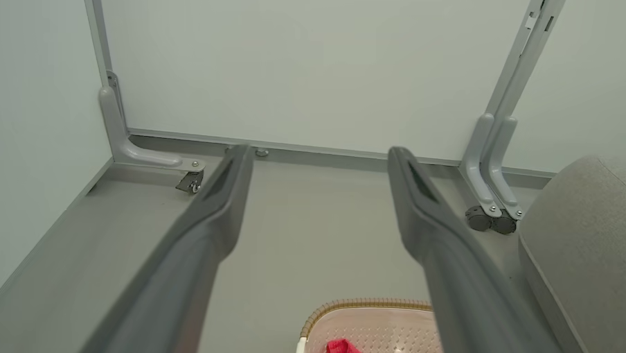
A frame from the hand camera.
(1) please estimate depth for the basket located at (352, 308)
Roughly is fine.
Solution: The depth is 505 mm.
(2) What's the camera depth reading for the spot at pixel (299, 290)? Roughly is fine.
Solution: Somewhere near 681 mm.
(3) Is the camera more than 1400 mm away from the spot at pixel (303, 136)? Reply YES or NO.
Solution: NO
(4) What's the depth to the spot at pixel (509, 263)? Roughly is fine.
Solution: Close to 790 mm.
(5) Where along the depth axis is the spot at pixel (272, 99), counting from the camera? Roughly is fine.
Solution: Estimated at 842 mm.
(6) So which is further, the spot at pixel (57, 166) or the spot at pixel (368, 230)?
Solution: That's the spot at pixel (368, 230).
